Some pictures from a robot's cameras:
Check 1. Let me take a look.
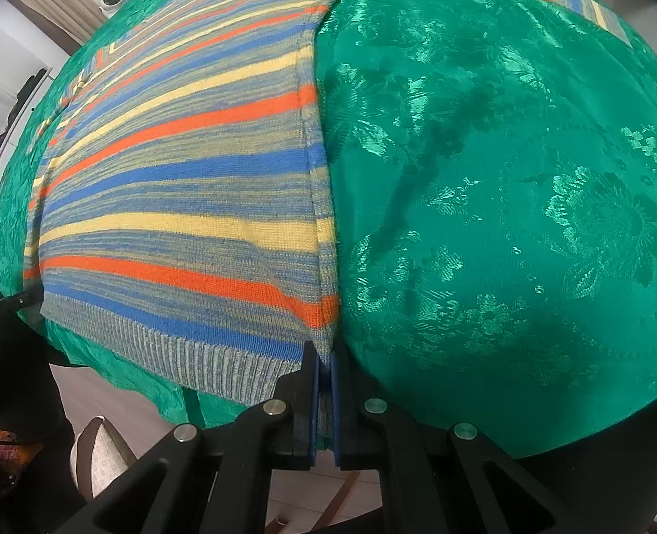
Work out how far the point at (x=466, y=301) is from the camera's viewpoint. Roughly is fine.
around 86 mm
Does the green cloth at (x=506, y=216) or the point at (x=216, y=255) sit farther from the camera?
the point at (x=216, y=255)
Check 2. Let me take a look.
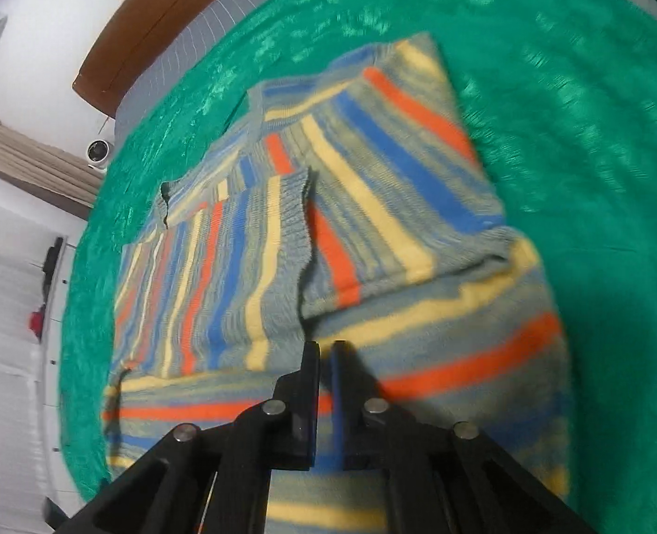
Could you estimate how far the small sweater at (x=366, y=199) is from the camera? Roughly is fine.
around 122 mm
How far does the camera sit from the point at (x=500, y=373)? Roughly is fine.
around 77 mm
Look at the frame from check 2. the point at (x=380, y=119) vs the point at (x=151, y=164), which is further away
the point at (x=151, y=164)
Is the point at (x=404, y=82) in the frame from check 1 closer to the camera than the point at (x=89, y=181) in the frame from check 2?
yes
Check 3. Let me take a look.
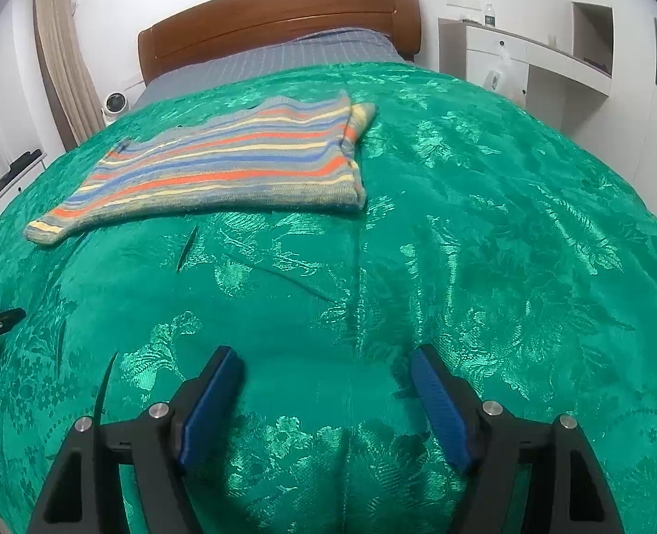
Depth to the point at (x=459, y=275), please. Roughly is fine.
around 120 mm
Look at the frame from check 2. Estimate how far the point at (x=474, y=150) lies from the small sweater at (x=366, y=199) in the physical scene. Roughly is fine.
around 56 mm
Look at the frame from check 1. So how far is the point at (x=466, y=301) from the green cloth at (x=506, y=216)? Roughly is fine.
around 32 mm
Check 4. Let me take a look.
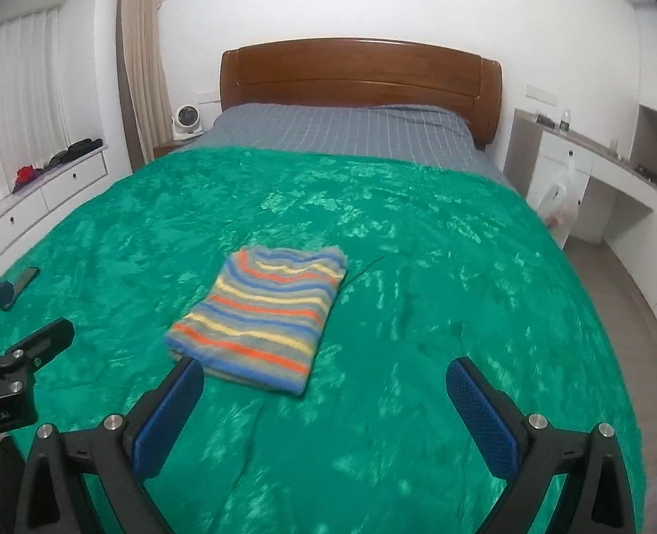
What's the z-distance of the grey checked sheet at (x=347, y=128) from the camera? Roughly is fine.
around 1305 mm
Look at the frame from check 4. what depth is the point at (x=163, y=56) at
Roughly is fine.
around 1488 mm
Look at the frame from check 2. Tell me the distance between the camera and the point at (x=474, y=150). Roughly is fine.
around 110 mm
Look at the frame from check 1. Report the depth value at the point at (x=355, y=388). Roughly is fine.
around 86 mm
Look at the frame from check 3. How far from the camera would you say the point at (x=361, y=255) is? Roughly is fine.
around 135 mm
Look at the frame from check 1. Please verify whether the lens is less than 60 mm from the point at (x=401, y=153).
no
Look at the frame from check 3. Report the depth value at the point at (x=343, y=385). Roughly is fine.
around 97 mm
